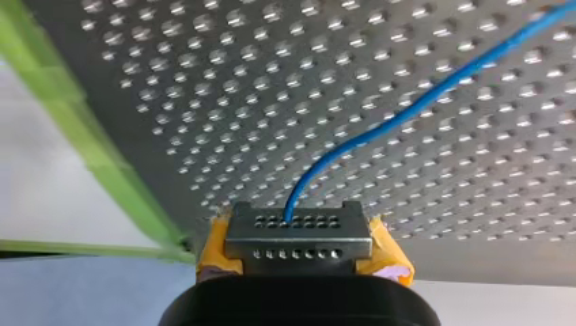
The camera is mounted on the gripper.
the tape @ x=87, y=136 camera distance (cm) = 31.3
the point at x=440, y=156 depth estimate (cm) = 25.5
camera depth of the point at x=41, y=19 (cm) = 24.0
